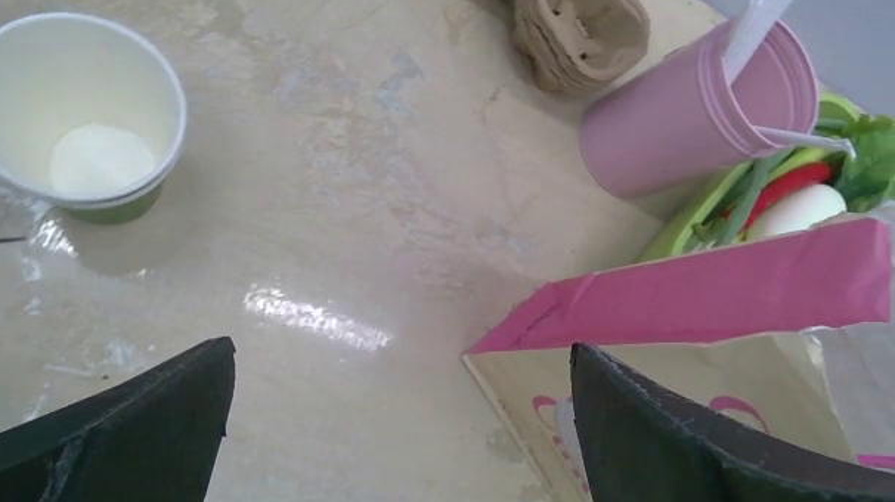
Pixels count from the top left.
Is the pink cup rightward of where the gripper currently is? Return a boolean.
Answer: True
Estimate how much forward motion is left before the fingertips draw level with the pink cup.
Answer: 0.291 metres
